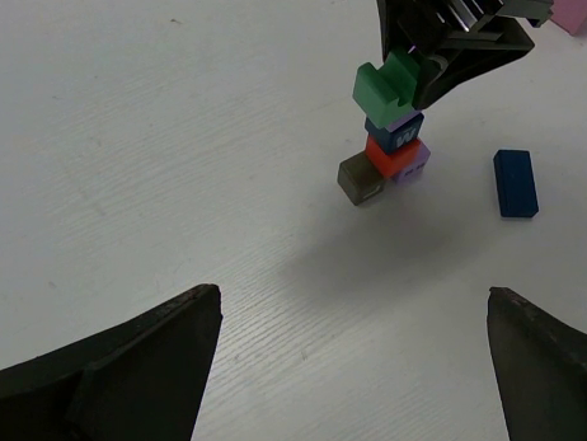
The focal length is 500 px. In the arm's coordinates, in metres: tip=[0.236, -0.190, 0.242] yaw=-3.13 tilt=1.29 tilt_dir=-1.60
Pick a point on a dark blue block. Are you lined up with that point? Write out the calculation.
Dark blue block: at (391, 141)
Where the gripper would land, going straight down: (308, 388)
Error right in the image ≈ 0.045 m
Error up in the image ≈ 0.161 m
Image right, in the arm's axes = (cos(yaw), sin(yaw)) = (cos(-3.13), sin(-3.13)) = (-1.000, -0.012)
Image up, in the arm's axes = (-sin(yaw), cos(yaw)) = (0.012, -1.000)
Move = error right × image right + error up × image up = 0.045 × (-1.000, -0.012) + 0.161 × (0.012, -1.000) = (-0.043, -0.162) m
Target = tip + move = (0.236, -0.190) + (-0.043, -0.162) = (0.193, -0.352) m
Distance to move = √((-0.043)² + (-0.162)²) = 0.168 m
Lined up (within 0.02 m)? 0.168 ≥ 0.02, so no
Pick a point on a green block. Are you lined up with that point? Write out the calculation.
Green block: at (383, 90)
Where the gripper would land, going straight down: (308, 388)
Error right in the image ≈ 0.028 m
Error up in the image ≈ 0.157 m
Image right, in the arm's axes = (cos(yaw), sin(yaw)) = (cos(-3.13), sin(-3.13)) = (-1.000, -0.012)
Image up, in the arm's axes = (-sin(yaw), cos(yaw)) = (0.012, -1.000)
Move = error right × image right + error up × image up = 0.028 × (-1.000, -0.012) + 0.157 × (0.012, -1.000) = (-0.026, -0.157) m
Target = tip + move = (0.236, -0.190) + (-0.026, -0.157) = (0.210, -0.347) m
Distance to move = √((-0.026)² + (-0.157)²) = 0.159 m
Lined up (within 0.02 m)? 0.159 ≥ 0.02, so no
